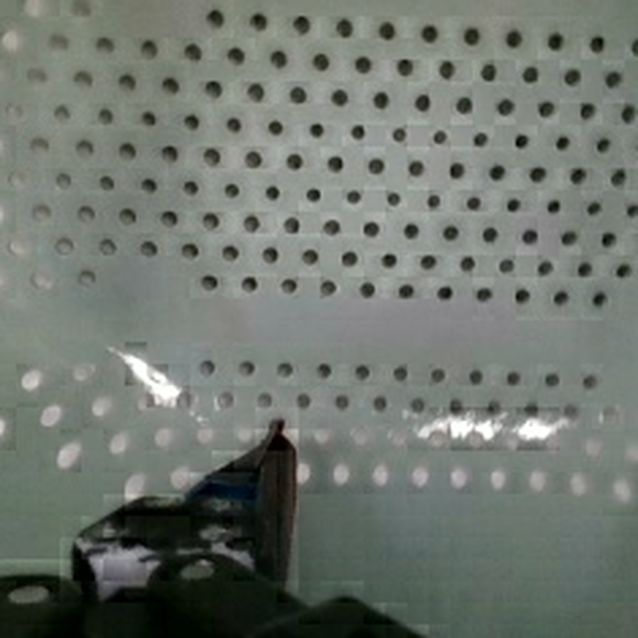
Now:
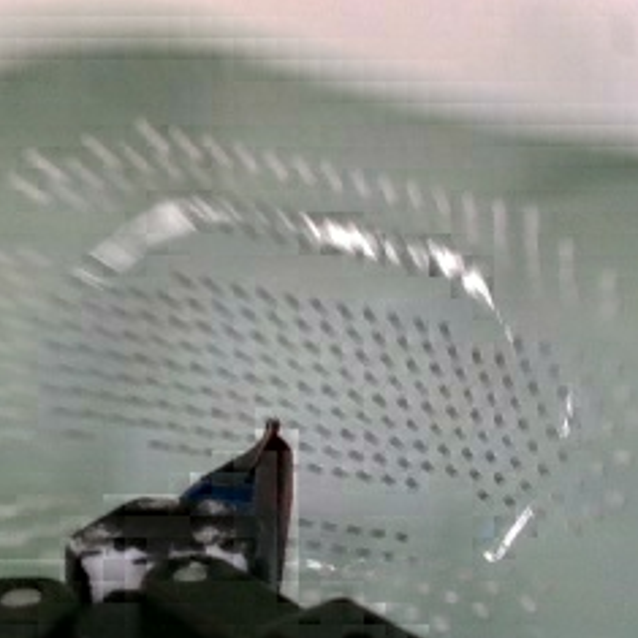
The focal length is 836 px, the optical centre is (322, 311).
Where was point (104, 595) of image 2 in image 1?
on the gripper
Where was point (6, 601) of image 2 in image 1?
on the gripper
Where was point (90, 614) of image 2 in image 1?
on the gripper
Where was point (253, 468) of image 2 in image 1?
on the gripper
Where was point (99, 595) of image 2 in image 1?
on the gripper
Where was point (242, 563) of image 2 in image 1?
on the gripper
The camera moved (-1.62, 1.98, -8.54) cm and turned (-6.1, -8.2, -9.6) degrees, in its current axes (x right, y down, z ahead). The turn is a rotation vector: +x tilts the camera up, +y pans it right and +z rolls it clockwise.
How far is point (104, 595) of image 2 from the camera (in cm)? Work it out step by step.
In image 1: it moves with the camera, so can't triangulate
Depth ≈ 10.6 cm
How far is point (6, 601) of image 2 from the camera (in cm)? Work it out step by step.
In image 1: it moves with the camera, so can't triangulate
Depth ≈ 9.6 cm
